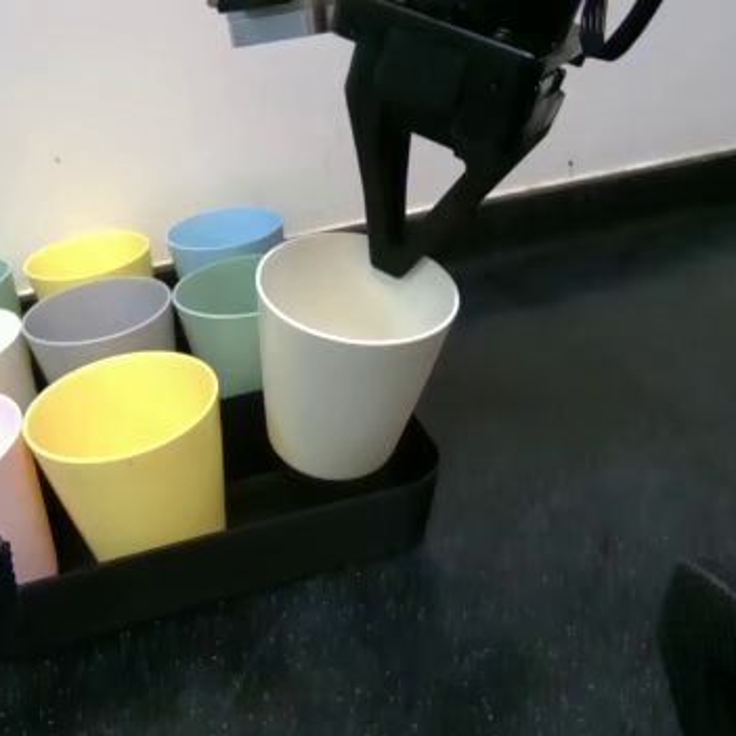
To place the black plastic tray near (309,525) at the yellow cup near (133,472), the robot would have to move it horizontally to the left in the image.
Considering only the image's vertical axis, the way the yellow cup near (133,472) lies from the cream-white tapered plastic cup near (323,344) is down.
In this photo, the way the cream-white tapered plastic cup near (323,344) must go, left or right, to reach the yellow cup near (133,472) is left.
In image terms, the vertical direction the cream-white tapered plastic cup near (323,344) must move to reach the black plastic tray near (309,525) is down.
